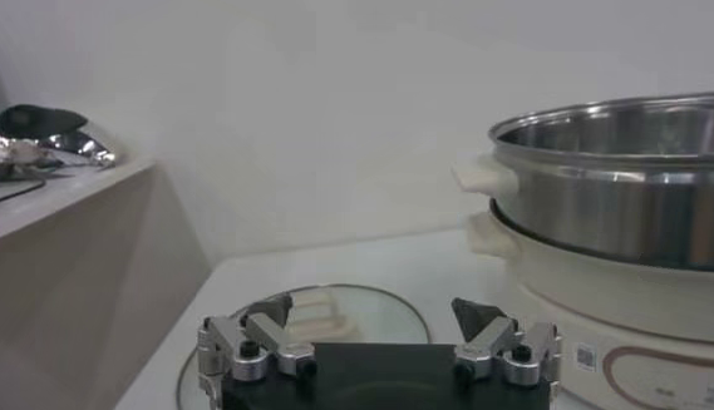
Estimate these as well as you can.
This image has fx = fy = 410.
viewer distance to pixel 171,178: 28.7 inches
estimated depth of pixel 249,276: 26.8 inches
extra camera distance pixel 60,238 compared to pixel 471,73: 4.1 inches
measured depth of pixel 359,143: 27.7 inches
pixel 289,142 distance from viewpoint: 27.7 inches
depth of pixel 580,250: 11.4 inches
